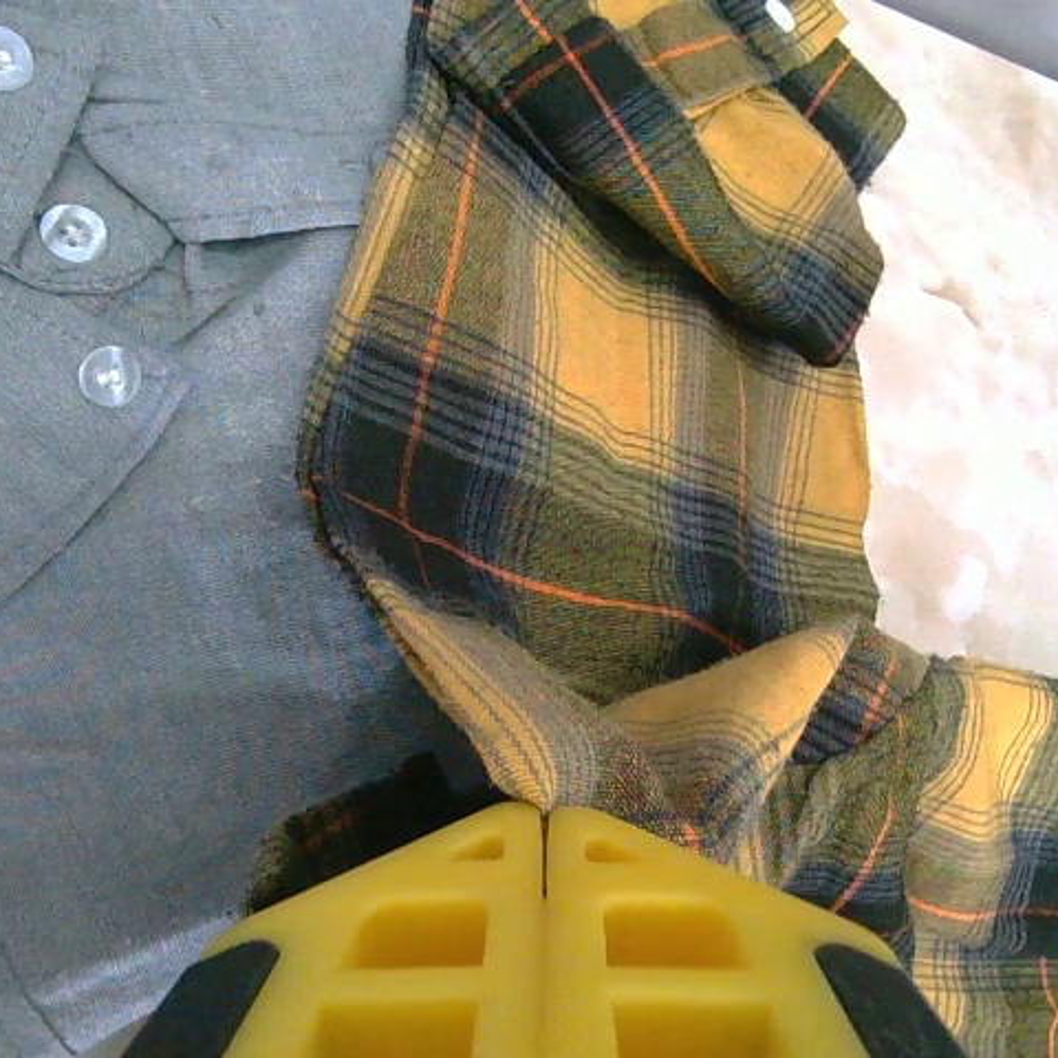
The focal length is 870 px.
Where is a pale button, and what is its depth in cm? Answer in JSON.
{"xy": [71, 230], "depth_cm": 16.5}
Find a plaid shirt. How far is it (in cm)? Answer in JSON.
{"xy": [585, 452], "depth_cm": 20.3}
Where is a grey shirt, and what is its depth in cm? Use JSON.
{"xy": [115, 666], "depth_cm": 15.9}
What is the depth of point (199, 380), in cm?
17.1
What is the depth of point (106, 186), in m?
0.170
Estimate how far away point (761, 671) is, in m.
0.163
